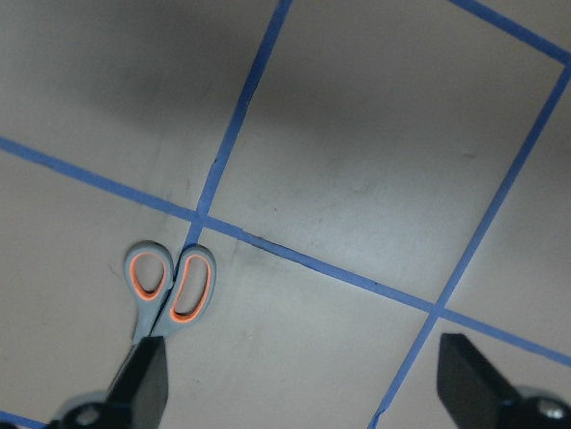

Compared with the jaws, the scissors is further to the left in the image.
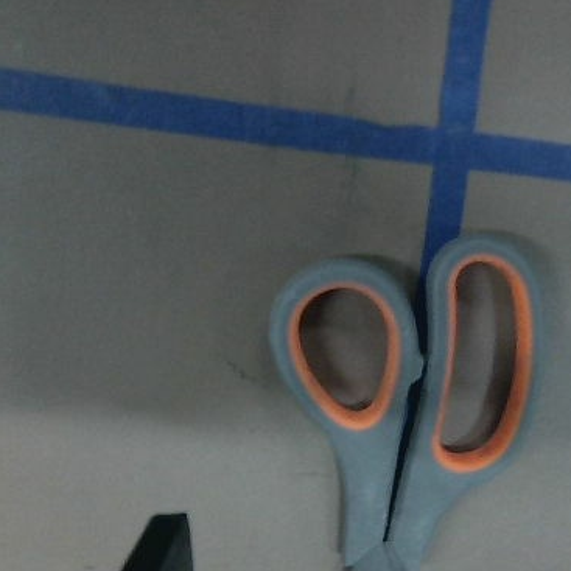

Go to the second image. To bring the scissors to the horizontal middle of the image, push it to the left.
